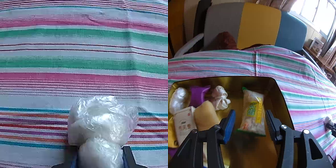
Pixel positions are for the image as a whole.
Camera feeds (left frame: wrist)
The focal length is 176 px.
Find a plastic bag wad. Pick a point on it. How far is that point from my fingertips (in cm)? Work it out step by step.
Where the fingertips would meet: at (100, 152), depth ≈ 12.9 cm
Plastic bag wad: at (100, 133), depth ≈ 11.0 cm
Ahead = object depth - fingertip depth = 11.0 - 12.9 = -1.9 cm
Right of the fingertips ≈ 0.0 cm
Down from the fingertips ≈ -1.8 cm
Total distance = √(ahead² + right² + down²) = √((-1.9)² + 0.0² + (-1.8)²) = 2.6 cm
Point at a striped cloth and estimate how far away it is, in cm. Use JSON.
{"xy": [100, 33], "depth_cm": 18.7}
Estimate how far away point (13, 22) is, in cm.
18.7
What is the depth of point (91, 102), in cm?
12.2
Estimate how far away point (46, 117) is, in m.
0.142
